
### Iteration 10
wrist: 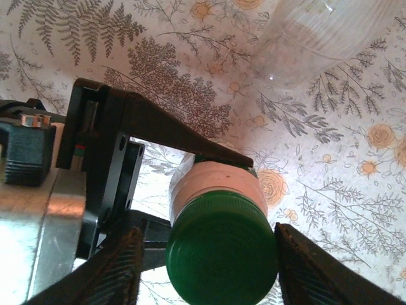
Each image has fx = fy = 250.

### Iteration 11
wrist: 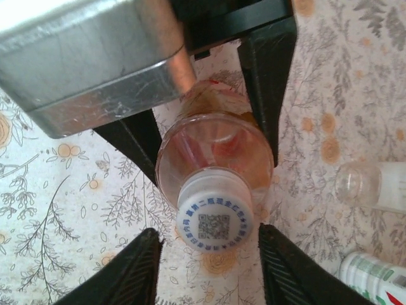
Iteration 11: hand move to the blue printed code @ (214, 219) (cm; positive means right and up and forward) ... (+0, +1, +0)
